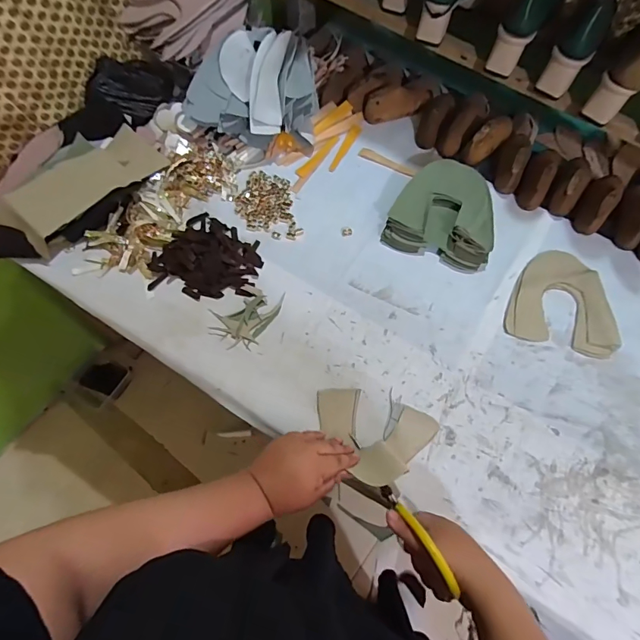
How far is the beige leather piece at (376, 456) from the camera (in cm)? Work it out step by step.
Edges: (319, 427), (439, 428)
Real size ≈ 16.1 cm
Size in pixels = √((439 - 319)² + (428 - 427)²) = 120 px
Focal length ≈ 420 px
Depth = focal length · real size / size in pixels = 420 · 16.1 / 120 = 56.4 cm
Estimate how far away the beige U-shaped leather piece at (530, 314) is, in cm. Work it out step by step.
Edges: (505, 309), (620, 338)
Real size ≈ 18.8 cm
Size in pixels = √((620 - 505)² + (338 - 309)²) = 119 px
Depth = focal length · real size / size in pixels = 420 · 18.8 / 119 = 66.4 cm
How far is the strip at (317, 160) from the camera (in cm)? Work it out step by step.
Edges: (338, 136), (298, 177)
Real size ≈ 10.8 cm
Size in pixels = √((338 - 298)² + (177 - 136)²) = 57 px
Depth = focal length · real size / size in pixels = 420 · 10.8 / 57 = 79.6 cm
